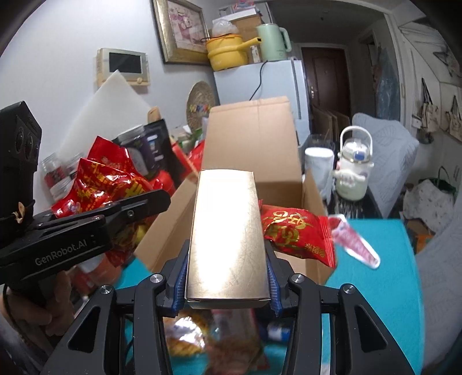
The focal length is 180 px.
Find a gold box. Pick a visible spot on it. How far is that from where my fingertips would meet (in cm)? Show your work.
Where the fingertips would meet: pixel (228, 246), depth ≈ 12.9 cm
Gold box: pixel (228, 239), depth ≈ 10.0 cm
Ahead = object depth - fingertip depth = 10.0 - 12.9 = -2.9 cm
Right of the fingertips ≈ 0.0 cm
Down from the fingertips ≈ -1.2 cm
Distance = √(ahead² + right² + down²) = √((-2.9)² + 0.0² + (-1.2)²) = 3.1 cm
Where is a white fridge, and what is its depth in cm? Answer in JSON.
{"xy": [278, 85], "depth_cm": 78.9}
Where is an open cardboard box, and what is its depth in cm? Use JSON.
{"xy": [254, 144], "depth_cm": 39.7}
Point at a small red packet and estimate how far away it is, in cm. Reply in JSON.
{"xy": [297, 234], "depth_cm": 11.5}
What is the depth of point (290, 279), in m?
0.074
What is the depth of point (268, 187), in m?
0.372
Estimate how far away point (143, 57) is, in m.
0.475
